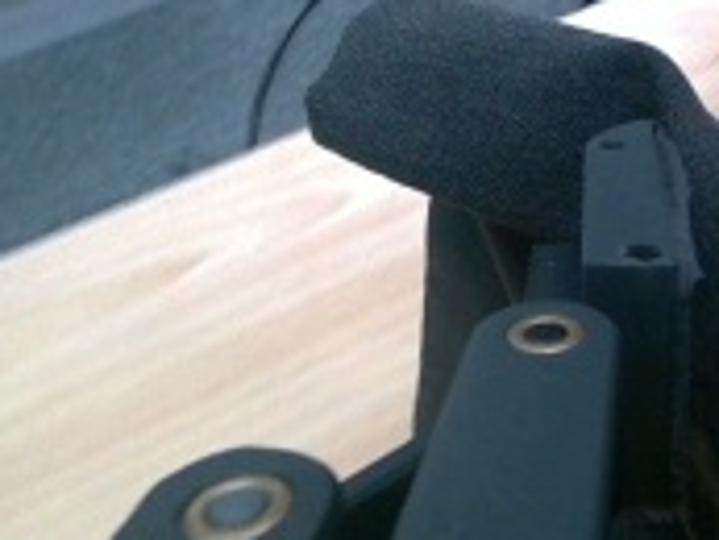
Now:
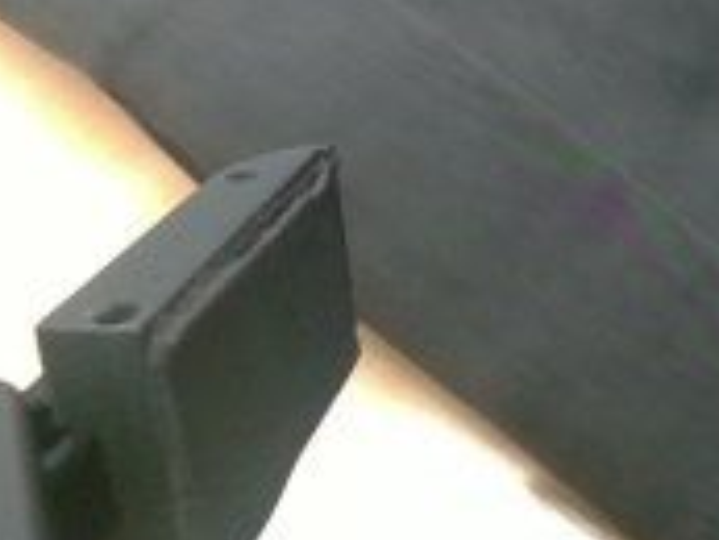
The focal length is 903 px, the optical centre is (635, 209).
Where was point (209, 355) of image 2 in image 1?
on the gripper
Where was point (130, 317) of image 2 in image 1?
on the gripper
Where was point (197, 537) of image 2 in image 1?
on the gripper
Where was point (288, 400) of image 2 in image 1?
on the gripper
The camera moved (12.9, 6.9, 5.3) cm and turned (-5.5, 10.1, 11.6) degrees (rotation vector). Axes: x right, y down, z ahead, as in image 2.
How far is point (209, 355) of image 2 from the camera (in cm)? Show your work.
Same point in image 1: it moves with the camera, so can't triangulate
Depth by eye ≈ 7.4 cm
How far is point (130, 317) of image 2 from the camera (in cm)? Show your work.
Same point in image 1: it moves with the camera, so can't triangulate
Depth by eye ≈ 7.0 cm
